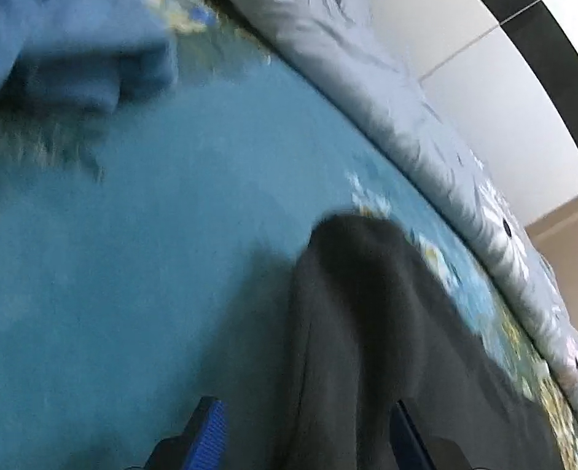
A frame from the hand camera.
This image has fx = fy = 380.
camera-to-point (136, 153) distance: 235 mm
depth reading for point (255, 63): 473 mm
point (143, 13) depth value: 191 mm
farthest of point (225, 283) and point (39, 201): point (225, 283)
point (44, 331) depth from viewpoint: 137 mm
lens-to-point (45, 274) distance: 151 mm
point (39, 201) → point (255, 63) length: 380 mm
